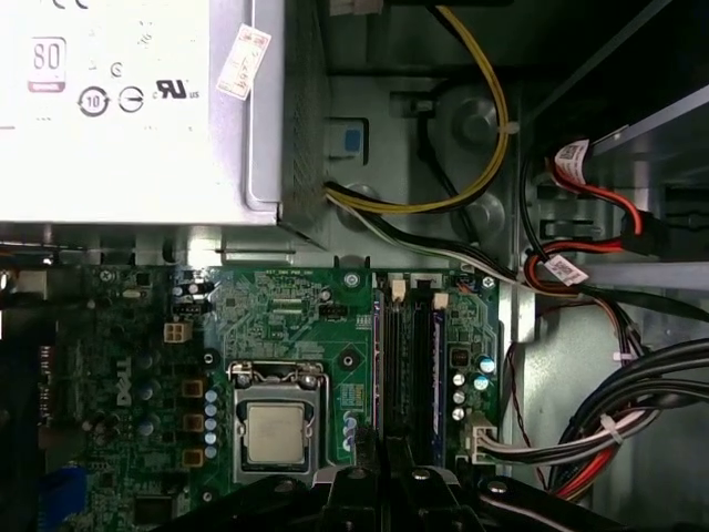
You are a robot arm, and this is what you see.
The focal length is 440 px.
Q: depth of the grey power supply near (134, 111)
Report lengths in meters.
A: 0.093 meters
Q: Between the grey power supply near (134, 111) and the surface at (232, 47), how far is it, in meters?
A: 0.025 meters
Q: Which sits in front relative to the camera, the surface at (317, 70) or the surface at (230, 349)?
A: the surface at (317, 70)
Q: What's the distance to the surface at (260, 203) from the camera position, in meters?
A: 0.093 meters
